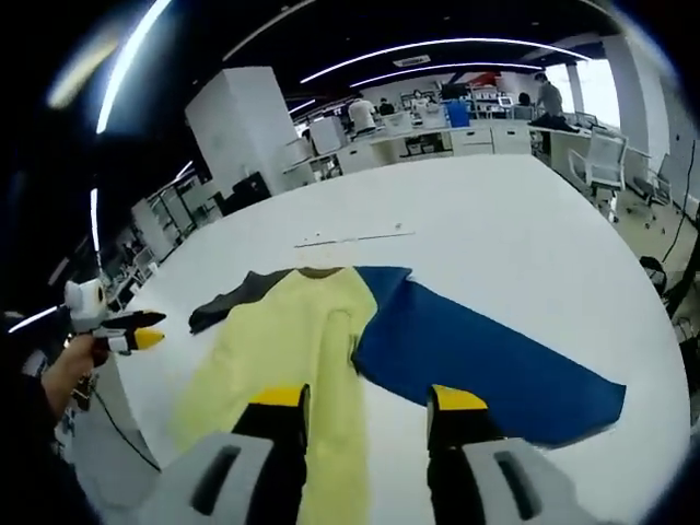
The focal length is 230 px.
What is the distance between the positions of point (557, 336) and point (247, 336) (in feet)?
1.40

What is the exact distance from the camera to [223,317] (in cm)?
40.7

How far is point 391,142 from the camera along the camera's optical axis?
100.10 inches

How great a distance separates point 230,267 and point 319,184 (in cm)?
61.9

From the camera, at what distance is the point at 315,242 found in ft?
1.71

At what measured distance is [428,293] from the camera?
0.950 feet

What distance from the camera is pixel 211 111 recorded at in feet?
6.19

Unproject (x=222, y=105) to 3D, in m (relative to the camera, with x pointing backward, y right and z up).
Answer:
(-1.837, -1.751, 2.182)

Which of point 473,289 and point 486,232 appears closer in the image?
point 473,289

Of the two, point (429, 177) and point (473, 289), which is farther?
point (429, 177)

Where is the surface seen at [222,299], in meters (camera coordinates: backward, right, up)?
(-0.441, -0.310, -0.041)

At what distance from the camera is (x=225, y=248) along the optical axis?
2.514 ft

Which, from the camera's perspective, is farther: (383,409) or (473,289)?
(473,289)

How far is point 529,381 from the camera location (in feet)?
0.53

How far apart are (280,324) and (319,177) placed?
3.30 metres

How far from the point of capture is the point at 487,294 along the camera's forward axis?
0.855 ft

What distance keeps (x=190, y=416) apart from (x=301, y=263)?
36.7 centimetres

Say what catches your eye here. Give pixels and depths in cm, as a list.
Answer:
- black sleeve [235,301]: 41.6 cm
- blue sleeve [481,356]: 20.4 cm
